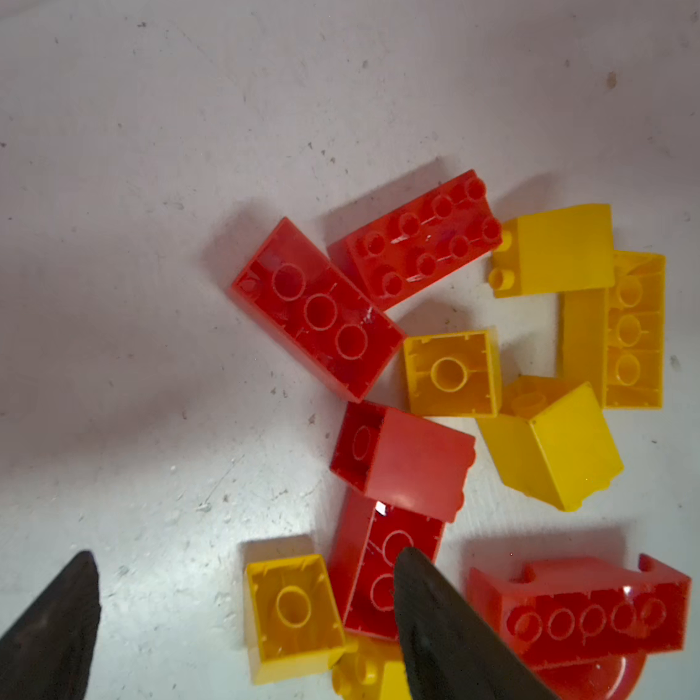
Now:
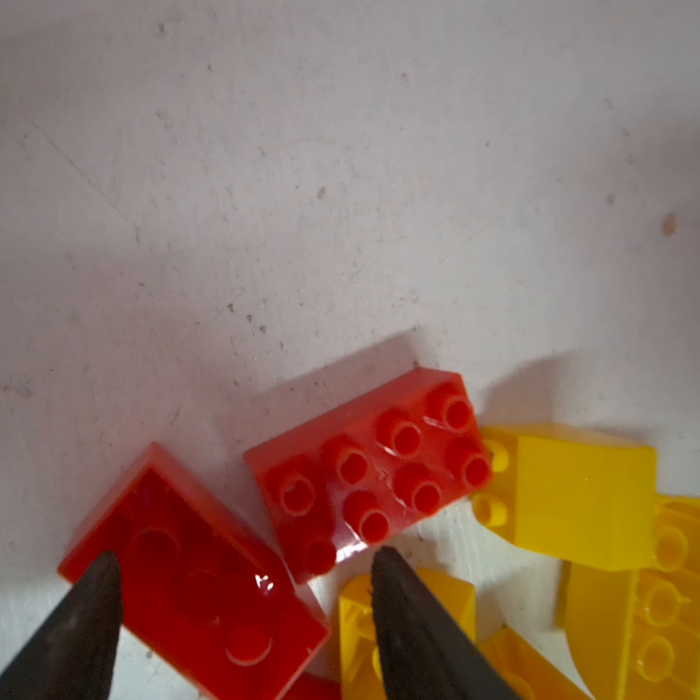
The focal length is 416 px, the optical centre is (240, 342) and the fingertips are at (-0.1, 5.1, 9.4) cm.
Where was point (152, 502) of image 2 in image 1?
[283, 245]
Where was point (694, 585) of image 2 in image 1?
[649, 319]
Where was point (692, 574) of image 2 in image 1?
[648, 312]
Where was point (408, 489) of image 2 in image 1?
[447, 242]
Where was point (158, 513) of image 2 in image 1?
[288, 253]
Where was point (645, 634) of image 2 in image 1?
[619, 352]
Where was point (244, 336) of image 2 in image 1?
[320, 165]
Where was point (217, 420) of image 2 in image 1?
[309, 224]
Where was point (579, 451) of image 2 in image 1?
[559, 214]
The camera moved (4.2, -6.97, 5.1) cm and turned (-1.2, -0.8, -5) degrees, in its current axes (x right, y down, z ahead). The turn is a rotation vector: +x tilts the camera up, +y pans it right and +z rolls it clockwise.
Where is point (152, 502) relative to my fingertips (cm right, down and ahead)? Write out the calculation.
In image 1: (283, 245)
Lens distortion: small
Without the rotation = (283, 245) rotated by (1.2, 0.8, 5) degrees = (298, 240)
Disparity in y = 240 − 502 = -262 px
Pixels from centre = 240 − 342 = -102 px
Depth = (focal length × move down − pixels from centre × move ahead) ÷ disparity = (416 × (-6.97) − (-102) × 5.1) ÷ (-262) = (-2899.52 − (-520.2)) ÷ (-262) = -2379.32 ÷ (-262) = 9.1 cm
Right of the camera ≈ -1.9 cm
Down from the camera ≈ 3.3 cm
From the fingertips = (right, down, depth) − fingertips = (-1.9, 3.3, 9.1) − (-0.1, 5.1, 9.4) = (-1.8, -1.8, -0.3) cm
Would the fingertips close on that exact spot? maybe
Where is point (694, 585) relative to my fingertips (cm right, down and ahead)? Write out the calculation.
In image 1: (649, 319)
Lens distortion: small
Without the rotation = (649, 319) rotated by (1.2, 0.8, 5) degrees = (662, 346)
Disparity in y = 346 − 585 = -239 px
Pixels from centre = 346 − 342 = 4 px
Depth = (focal length × move down − pixels from centre × move ahead) ÷ disparity = (416 × (-6.97) − 4 × 5.1) ÷ (-239) = (-2899.52 − 20.4) ÷ (-239) = -2919.92 ÷ (-239) = 12.2 cm
Right of the camera ≈ 13.3 cm
Down from the camera ≈ 6.7 cm
From the fingertips = (right, down, depth) − fingertips = (13.3, 6.7, 12.2) − (-0.1, 5.1, 9.4) = (13.4, 1.6, 2.8) cm
Would the fingertips close on that exact spot? no
